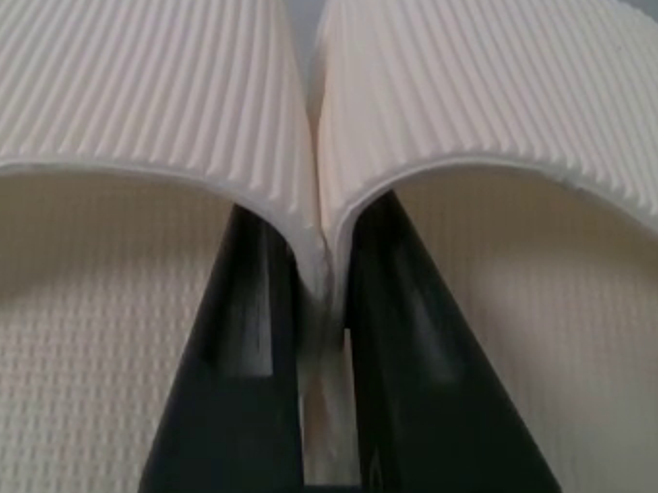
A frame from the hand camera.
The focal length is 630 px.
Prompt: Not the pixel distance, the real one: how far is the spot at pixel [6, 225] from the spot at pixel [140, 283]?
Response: 3.2 cm

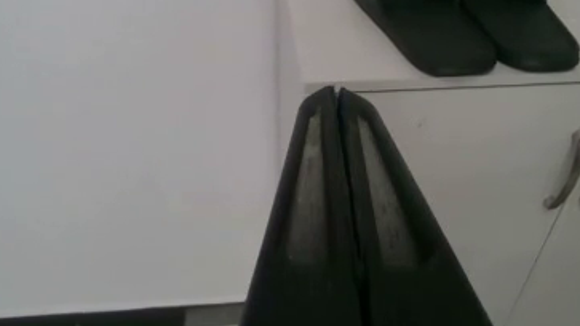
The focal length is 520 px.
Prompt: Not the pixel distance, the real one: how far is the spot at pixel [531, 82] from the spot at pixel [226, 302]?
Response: 71.4 cm

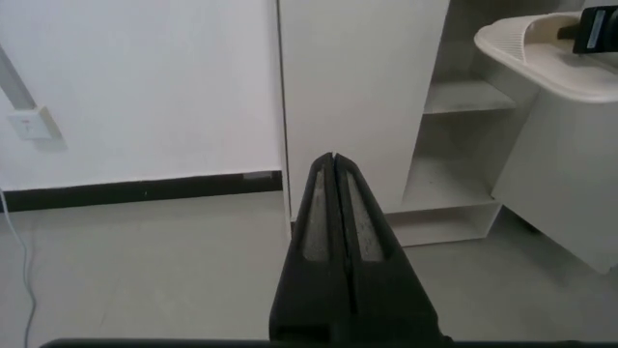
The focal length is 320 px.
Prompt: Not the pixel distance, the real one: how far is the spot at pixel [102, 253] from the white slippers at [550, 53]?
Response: 86.8 cm

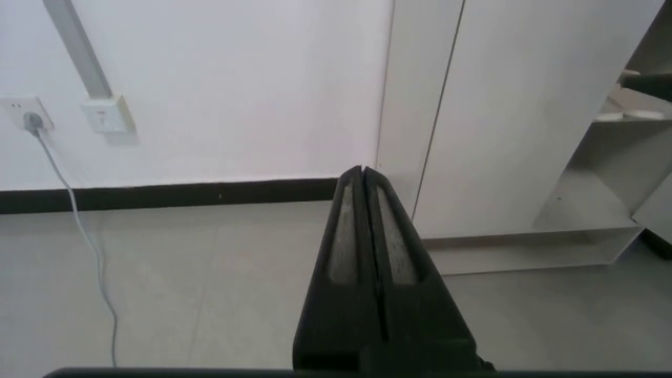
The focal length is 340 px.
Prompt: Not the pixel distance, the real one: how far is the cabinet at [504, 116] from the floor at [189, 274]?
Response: 60.9 cm

